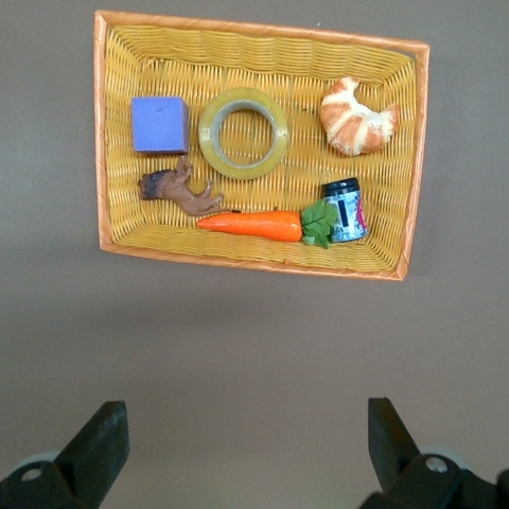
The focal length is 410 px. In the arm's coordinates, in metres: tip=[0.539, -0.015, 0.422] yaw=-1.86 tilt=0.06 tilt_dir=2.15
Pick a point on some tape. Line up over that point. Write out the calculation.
Tape: pixel (237, 100)
Going straight down, the gripper lands at: (276, 254)
Error right in the image ≈ -0.045 m
Error up in the image ≈ 0.194 m
Image right, in the arm's axes = (cos(yaw), sin(yaw)) = (cos(-1.86), sin(-1.86)) = (-0.285, -0.958)
Image up, in the arm's axes = (-sin(yaw), cos(yaw)) = (0.958, -0.285)
Move = error right * image right + error up * image up = -0.045 * (-0.285, -0.958) + 0.194 * (0.958, -0.285) = (0.199, -0.012) m
Target = tip + move = (0.539, -0.015) + (0.199, -0.012) = (0.738, -0.027) m
Length of the move = sqrt(0.199^2 + (-0.012)^2) = 0.199 m
Already lined up (within 0.02 m)? 0.199 >= 0.02, so no
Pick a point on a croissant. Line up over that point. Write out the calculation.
Croissant: pixel (356, 129)
Going straight down, the gripper lands at: (276, 254)
Error right in the image ≈ 0.102 m
Error up in the image ≈ 0.156 m
Image right, in the arm's axes = (cos(yaw), sin(yaw)) = (cos(-1.86), sin(-1.86)) = (-0.285, -0.958)
Image up, in the arm's axes = (-sin(yaw), cos(yaw)) = (0.958, -0.285)
Move = error right * image right + error up * image up = 0.102 * (-0.285, -0.958) + 0.156 * (0.958, -0.285) = (0.120, -0.142) m
Target = tip + move = (0.539, -0.015) + (0.120, -0.142) = (0.659, -0.157) m
Length of the move = sqrt(0.120^2 + (-0.142)^2) = 0.186 m
Already lined up (within 0.02 m)? 0.186 >= 0.02, so no
